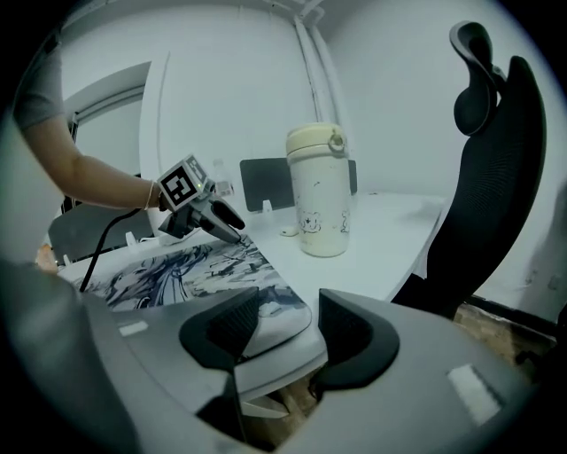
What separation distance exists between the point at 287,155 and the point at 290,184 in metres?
0.503

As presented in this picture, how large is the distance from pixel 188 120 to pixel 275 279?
0.799 metres

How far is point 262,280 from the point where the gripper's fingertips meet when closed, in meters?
0.056

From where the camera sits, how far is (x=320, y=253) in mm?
185

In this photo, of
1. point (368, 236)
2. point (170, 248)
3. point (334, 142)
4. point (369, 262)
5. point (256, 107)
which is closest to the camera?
point (334, 142)

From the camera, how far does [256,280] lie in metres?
0.156

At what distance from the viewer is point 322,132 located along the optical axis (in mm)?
131

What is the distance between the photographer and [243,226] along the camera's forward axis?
1.050 ft

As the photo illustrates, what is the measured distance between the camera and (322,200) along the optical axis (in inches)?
6.27

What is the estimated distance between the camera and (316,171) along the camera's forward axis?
15.0 cm

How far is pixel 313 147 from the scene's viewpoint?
14.0 cm

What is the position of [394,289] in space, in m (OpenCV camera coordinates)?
(0.111, 0.067, 0.106)

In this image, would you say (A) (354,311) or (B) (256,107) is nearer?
(A) (354,311)

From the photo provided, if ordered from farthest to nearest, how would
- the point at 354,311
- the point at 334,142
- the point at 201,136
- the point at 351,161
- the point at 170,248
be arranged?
1. the point at 351,161
2. the point at 201,136
3. the point at 170,248
4. the point at 334,142
5. the point at 354,311

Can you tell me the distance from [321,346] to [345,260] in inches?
4.72

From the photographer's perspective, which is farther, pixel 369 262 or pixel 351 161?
pixel 351 161

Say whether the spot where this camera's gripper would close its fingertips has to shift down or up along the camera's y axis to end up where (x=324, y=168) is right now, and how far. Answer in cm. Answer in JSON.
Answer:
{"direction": "up", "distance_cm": 11.8}

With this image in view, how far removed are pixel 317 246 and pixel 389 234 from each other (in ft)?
0.522

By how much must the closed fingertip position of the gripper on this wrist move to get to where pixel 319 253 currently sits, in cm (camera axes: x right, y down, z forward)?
(5.4, -1.2, 7.9)

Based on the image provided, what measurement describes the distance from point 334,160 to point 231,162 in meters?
0.628

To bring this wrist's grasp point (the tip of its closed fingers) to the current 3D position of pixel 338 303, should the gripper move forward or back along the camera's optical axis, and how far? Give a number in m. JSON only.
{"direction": "back", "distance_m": 0.028}

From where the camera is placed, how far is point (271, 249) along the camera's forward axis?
0.780 ft

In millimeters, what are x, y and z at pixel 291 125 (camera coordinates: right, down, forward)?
(30, -626, 732)

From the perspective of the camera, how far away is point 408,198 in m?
0.556

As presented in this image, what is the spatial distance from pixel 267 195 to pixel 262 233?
1.084 feet

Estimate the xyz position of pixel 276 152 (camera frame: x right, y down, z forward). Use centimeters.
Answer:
(-5.5, -42.4, 72.5)
